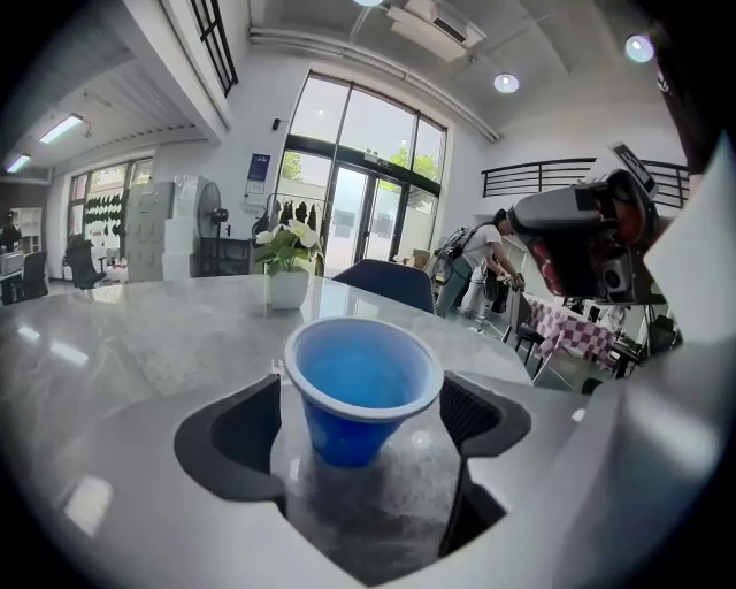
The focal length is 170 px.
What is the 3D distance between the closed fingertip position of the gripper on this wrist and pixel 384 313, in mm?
251

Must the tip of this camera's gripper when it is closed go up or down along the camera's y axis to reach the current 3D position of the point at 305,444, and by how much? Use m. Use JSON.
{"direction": "down", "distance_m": 0.050}

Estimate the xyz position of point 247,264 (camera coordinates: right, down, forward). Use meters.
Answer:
(-1.886, -0.431, 2.558)

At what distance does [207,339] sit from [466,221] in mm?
5023

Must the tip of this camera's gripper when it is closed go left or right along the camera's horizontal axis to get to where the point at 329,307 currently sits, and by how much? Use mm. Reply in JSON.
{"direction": "left", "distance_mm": 71}

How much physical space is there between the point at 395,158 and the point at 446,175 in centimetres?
136.2

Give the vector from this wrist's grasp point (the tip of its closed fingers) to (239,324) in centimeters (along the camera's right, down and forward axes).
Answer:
(-17.8, -0.5, 10.0)

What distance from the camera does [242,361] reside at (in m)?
0.15

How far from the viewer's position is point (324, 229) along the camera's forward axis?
313.5 centimetres

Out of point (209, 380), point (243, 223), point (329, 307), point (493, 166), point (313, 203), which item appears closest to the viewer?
point (209, 380)

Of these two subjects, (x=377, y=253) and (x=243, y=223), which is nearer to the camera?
(x=243, y=223)

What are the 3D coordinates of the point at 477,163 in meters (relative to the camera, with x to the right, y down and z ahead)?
(3.129, -3.410, 3.542)

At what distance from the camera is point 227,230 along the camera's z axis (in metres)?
2.29

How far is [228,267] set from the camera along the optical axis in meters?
2.28

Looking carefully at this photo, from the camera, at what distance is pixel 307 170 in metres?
2.74

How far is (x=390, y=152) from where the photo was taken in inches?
122.97

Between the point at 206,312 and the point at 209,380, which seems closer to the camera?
the point at 209,380

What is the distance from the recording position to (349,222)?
3.32 meters

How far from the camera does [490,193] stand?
11.827 ft

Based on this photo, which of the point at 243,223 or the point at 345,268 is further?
the point at 345,268

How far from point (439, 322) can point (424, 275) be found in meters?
0.21

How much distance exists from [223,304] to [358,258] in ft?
11.17

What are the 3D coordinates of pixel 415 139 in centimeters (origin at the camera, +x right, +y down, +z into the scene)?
(125.4, -350.1, 318.6)

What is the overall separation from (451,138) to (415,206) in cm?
213.9

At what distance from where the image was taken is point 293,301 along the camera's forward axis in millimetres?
286

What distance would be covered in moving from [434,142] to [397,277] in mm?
4924

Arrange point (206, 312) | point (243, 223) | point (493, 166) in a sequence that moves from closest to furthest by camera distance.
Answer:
point (206, 312), point (243, 223), point (493, 166)
